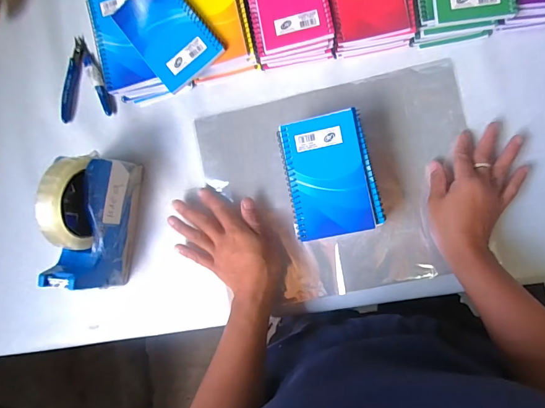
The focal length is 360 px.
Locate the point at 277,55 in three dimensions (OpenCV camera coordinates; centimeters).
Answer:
(0.7, -17.4, 42.3)

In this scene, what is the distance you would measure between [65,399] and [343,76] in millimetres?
1151

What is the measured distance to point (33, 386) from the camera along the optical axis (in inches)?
38.59

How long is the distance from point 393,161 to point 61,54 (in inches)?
18.64

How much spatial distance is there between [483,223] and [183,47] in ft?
1.269

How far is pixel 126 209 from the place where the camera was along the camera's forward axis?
46.8 cm

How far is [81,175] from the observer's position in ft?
1.372

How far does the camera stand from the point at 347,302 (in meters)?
0.417

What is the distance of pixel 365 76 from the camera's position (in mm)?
439

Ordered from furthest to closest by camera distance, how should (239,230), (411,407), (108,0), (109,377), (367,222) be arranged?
(109,377) > (108,0) > (239,230) > (367,222) > (411,407)

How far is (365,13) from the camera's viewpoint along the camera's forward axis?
1.326 ft

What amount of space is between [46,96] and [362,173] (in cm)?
44.1

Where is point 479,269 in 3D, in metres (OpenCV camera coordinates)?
(0.204, 0.065, 0.338)

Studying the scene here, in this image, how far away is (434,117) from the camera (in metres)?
0.423

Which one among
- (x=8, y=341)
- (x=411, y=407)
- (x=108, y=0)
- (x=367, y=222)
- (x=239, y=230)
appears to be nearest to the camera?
(x=411, y=407)

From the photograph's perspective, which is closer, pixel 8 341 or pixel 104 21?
pixel 104 21

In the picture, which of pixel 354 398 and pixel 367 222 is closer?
pixel 354 398

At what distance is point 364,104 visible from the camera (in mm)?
436

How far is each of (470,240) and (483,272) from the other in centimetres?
3.3

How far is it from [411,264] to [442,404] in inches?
8.57

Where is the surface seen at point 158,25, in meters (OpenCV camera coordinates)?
(-0.134, -0.213, 0.438)

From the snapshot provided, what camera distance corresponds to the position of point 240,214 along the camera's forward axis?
1.435 ft

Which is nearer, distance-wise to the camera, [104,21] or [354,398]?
[354,398]
